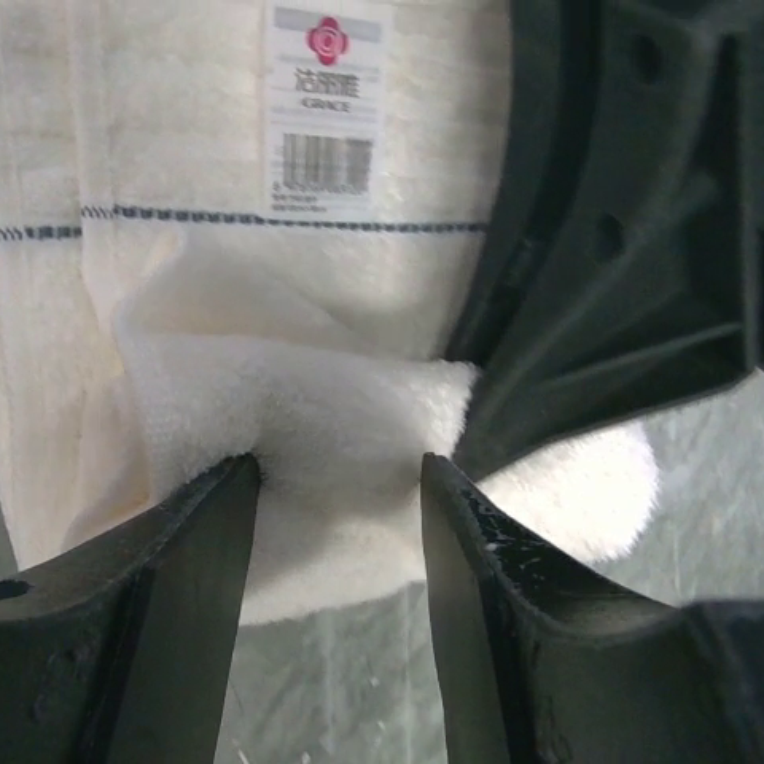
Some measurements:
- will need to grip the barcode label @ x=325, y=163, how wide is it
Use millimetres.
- 13 millimetres
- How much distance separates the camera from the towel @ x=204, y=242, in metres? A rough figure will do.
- 0.15 metres
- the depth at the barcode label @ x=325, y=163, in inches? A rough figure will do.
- 6 inches
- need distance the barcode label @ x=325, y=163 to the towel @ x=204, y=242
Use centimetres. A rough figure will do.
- 4 centimetres
